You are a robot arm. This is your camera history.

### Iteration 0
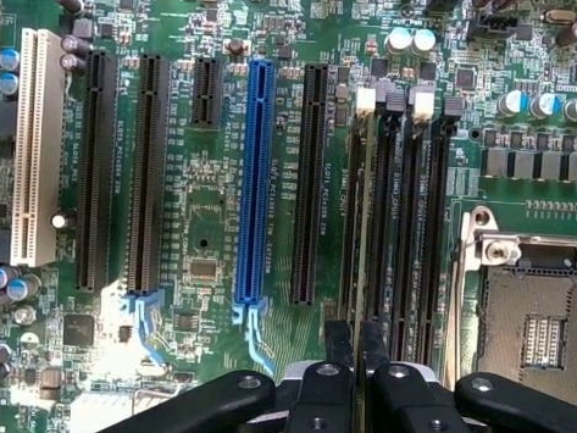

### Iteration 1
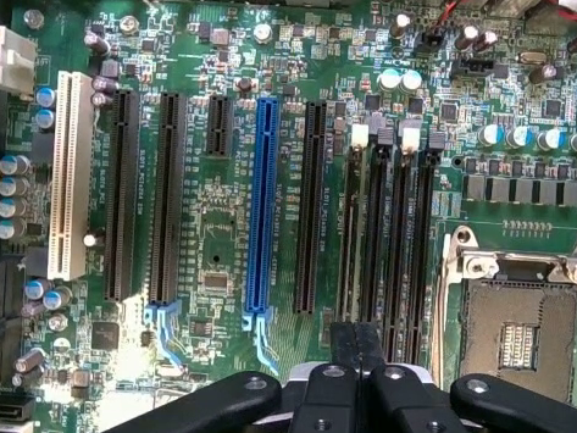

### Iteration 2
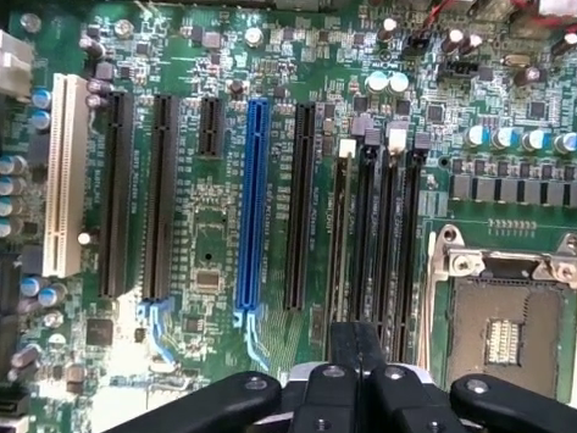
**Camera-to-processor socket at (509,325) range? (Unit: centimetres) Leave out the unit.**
21.0

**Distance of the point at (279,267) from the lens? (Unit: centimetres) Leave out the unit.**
21.5

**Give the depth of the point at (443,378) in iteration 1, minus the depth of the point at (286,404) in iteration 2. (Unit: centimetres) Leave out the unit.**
10.2

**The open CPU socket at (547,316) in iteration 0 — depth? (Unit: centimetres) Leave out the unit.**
18.2

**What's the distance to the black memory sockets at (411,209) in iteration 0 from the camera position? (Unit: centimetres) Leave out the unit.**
17.9

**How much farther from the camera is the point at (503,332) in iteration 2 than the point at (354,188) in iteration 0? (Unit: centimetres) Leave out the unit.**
2.9

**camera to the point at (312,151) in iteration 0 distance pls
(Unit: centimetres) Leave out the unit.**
17.7

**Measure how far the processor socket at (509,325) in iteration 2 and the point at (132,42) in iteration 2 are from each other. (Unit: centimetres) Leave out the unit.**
20.9

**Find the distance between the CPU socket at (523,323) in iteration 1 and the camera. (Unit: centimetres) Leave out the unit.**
20.5

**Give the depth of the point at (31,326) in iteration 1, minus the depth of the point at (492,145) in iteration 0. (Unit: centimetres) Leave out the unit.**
3.6

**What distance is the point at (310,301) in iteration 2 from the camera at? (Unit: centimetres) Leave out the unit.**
21.5

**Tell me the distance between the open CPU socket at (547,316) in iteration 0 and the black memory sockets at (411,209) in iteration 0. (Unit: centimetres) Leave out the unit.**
6.8

